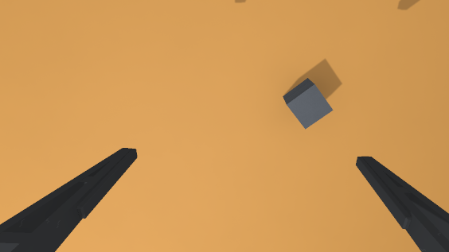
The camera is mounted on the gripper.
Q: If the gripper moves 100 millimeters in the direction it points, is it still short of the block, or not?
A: No
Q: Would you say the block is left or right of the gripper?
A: Right
